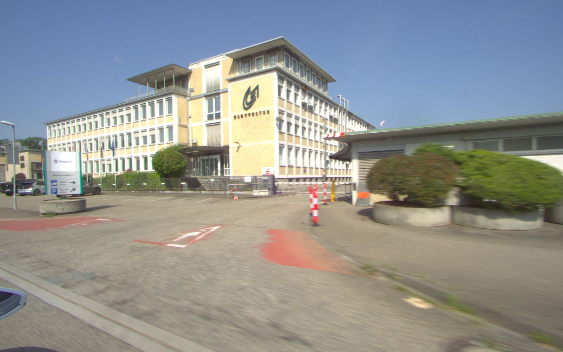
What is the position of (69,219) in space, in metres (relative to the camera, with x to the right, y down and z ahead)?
(-8.44, 1.45, 11.41)

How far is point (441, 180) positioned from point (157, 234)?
7.76 meters

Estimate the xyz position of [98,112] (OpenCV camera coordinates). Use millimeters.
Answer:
(-28395, -10286, 44550)

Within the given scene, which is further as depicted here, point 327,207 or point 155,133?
point 155,133

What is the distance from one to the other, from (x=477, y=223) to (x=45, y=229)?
12720 mm

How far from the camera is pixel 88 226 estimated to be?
9599 mm

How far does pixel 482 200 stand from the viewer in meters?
7.42

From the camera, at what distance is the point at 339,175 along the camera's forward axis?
144ft

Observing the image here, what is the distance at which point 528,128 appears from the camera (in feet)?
34.4

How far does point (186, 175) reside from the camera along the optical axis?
36703 millimetres

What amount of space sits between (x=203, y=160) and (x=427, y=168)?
3104 centimetres

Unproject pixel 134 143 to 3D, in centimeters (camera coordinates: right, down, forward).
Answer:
(-2043, -504, 3978)

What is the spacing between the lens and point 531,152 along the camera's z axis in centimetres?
1052

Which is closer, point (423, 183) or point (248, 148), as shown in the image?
point (423, 183)

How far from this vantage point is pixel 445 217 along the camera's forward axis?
8.00m

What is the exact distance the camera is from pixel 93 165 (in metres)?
46.3

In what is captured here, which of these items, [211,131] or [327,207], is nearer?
[327,207]

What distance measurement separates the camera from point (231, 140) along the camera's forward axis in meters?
31.4

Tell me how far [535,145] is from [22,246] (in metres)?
16.0

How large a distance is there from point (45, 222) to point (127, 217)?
2769 millimetres

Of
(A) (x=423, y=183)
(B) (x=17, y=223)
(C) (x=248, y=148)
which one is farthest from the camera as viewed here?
(C) (x=248, y=148)

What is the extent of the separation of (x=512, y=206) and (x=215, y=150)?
31416 millimetres

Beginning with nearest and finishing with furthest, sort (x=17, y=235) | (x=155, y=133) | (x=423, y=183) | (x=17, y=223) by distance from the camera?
(x=423, y=183), (x=17, y=235), (x=17, y=223), (x=155, y=133)
